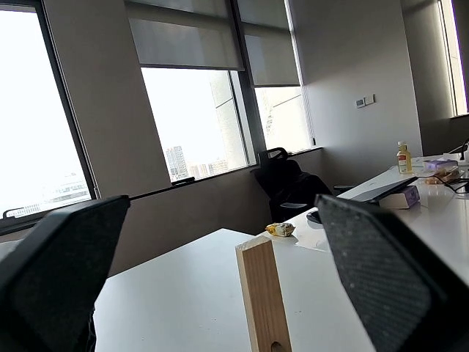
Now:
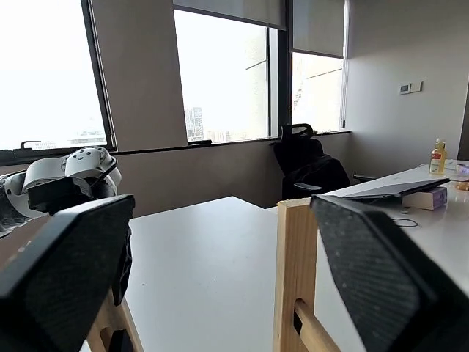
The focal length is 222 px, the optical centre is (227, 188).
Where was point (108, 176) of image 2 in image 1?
moved
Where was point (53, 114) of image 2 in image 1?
[33, 178]
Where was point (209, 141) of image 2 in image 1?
[192, 178]
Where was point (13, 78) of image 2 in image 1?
out of view
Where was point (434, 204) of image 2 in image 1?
[409, 202]
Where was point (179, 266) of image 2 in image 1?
[177, 312]
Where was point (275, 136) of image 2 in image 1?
[254, 162]
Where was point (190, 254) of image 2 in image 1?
[187, 297]
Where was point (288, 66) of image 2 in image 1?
[253, 100]
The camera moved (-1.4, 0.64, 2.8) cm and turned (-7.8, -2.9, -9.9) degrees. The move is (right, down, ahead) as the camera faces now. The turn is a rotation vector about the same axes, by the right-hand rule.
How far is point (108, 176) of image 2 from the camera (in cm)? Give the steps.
Match in image 1: it moved, so can't triangulate
Depth by eye ≈ 31.9 cm
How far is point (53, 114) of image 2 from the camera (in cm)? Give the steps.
Match in image 1: (33, 178)
Lens distortion: small
Corrected for the turn = (33, 178) rotated by (7.8, 2.9, 9.9) degrees = (54, 117)
Shift in y = 117 - 114 = 3 px, too small to triangulate
Depth by eye ≈ 128.2 cm
